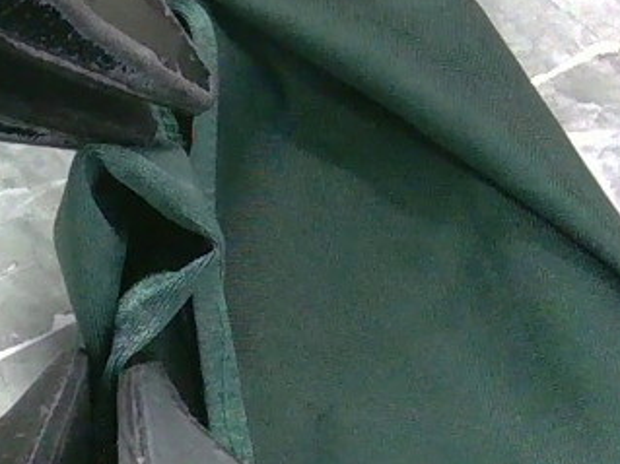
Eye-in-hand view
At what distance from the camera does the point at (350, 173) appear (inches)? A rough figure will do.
8
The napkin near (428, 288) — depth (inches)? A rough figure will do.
7
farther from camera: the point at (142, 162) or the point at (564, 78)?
point at (564, 78)
